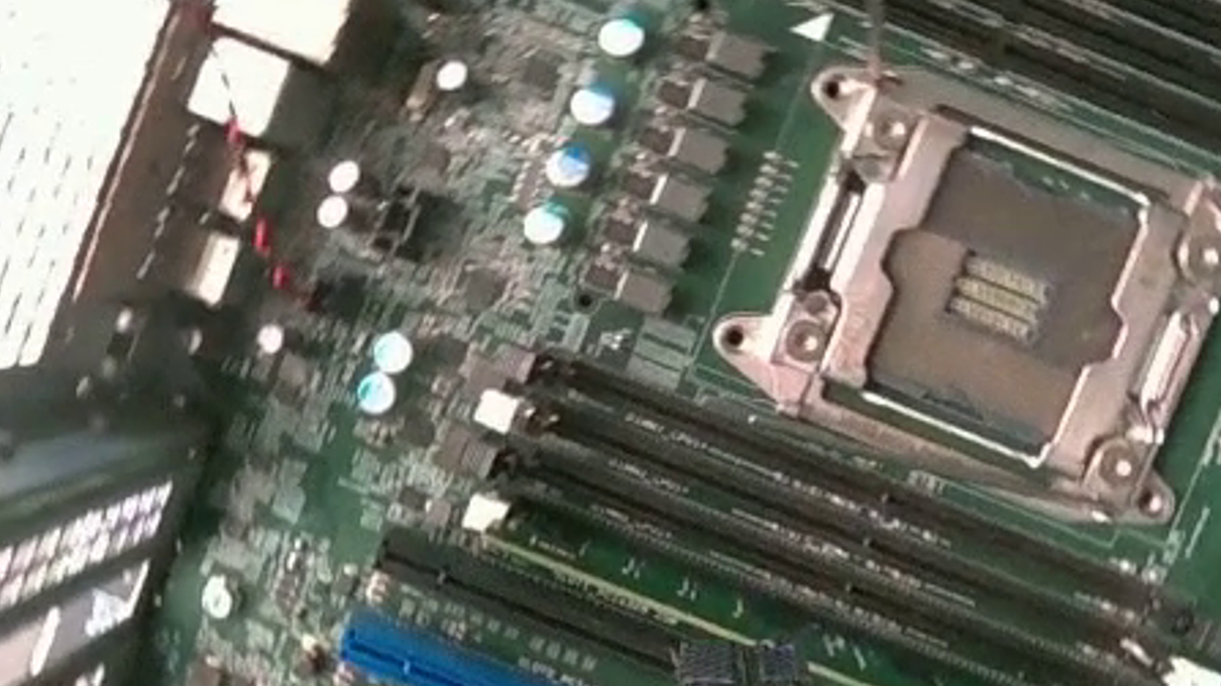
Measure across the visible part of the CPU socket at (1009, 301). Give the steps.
Real size: about 8.4 cm
Edge pixels: (808, 224), (1188, 370)
Size in the image = sqrt((1188 - 808)^2 + (370 - 224)^2) = 407 px
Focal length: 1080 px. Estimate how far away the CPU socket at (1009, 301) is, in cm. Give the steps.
Distance = focal length * real size / size in the image = 1080 * 8.4 / 407 = 22.3 cm
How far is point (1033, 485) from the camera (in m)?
0.22
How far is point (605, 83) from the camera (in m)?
0.22
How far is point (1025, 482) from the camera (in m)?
0.22
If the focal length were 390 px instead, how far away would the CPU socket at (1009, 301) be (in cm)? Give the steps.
Distance = focal length * real size / size in the image = 390 * 8.4 / 407 = 8.0 cm
